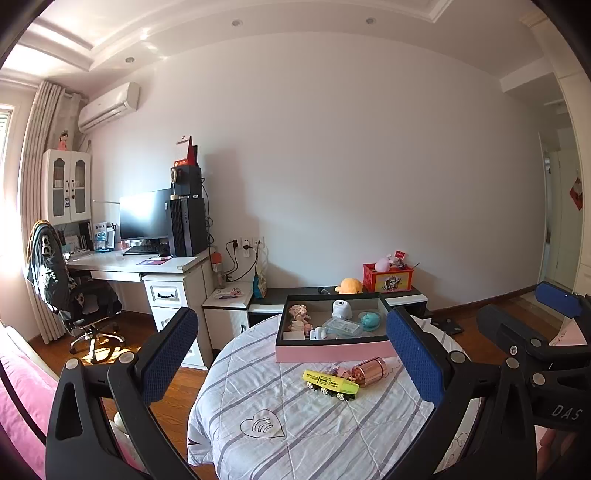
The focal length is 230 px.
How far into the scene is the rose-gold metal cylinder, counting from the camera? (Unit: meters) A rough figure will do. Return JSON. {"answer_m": 0.3}
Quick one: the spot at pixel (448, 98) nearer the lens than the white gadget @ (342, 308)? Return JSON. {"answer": false}
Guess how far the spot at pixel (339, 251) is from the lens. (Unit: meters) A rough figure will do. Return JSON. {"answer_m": 1.6}
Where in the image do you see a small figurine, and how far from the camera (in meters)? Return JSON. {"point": [299, 315], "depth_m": 0.6}
